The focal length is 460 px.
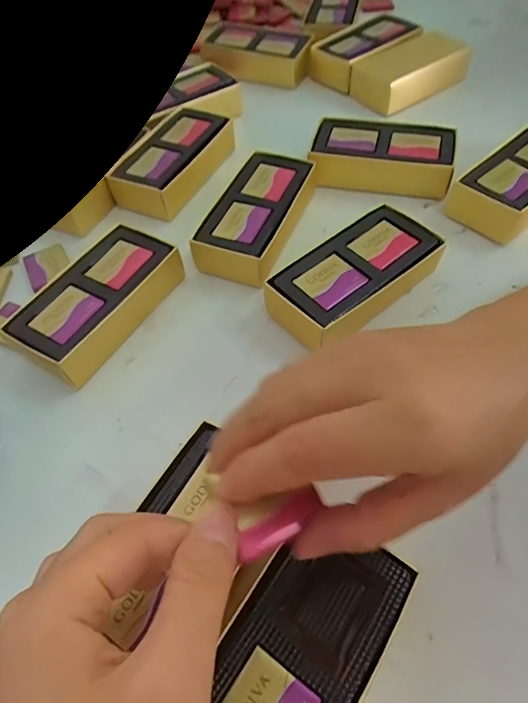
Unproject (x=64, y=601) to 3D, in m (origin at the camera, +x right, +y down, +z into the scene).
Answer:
(-0.054, 0.067, 0.123)

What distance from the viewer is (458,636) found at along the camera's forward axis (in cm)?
20.9

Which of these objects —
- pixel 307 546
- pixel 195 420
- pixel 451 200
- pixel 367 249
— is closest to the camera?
pixel 307 546

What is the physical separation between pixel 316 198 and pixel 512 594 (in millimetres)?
304

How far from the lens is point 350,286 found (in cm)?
29.0

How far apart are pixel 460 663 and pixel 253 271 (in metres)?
0.245

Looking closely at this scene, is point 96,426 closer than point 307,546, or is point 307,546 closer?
point 307,546

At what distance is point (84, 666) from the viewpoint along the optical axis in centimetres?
11.1

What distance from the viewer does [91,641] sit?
11.9 cm

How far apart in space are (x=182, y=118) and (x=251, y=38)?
159 mm

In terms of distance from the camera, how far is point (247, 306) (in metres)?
0.319

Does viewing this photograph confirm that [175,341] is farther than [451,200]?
No

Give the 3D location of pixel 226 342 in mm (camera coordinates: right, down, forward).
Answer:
(-25, -6, 306)

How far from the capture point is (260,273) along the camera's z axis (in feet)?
1.036

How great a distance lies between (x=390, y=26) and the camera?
1.685 feet

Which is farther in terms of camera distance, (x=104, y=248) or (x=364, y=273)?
(x=104, y=248)

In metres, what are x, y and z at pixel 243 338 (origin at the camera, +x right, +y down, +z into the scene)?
(-0.014, -0.009, 0.305)

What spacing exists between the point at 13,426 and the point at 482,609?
0.277 metres

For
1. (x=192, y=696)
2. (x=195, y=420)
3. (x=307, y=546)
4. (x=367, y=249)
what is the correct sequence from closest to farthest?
(x=192, y=696), (x=307, y=546), (x=195, y=420), (x=367, y=249)

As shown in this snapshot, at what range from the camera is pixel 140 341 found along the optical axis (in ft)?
1.038

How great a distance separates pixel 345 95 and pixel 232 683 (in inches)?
19.92

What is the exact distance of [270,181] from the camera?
1.159 ft

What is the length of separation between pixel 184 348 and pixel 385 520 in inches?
7.51
